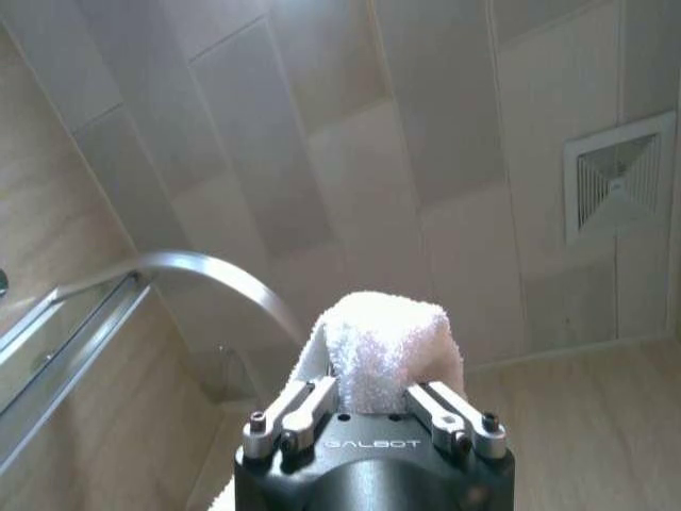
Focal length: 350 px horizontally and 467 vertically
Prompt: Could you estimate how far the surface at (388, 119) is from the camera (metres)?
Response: Estimated at 1.104 metres.

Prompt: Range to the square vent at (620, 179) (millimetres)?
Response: It's about 1012 millimetres away.

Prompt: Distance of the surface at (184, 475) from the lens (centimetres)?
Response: Approximately 148.1 centimetres.

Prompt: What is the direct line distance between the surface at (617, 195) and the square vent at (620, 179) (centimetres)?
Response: About 3.7 centimetres.

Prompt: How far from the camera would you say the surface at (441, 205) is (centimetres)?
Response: Around 117.5 centimetres.

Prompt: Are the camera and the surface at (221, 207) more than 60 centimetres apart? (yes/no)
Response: Yes.

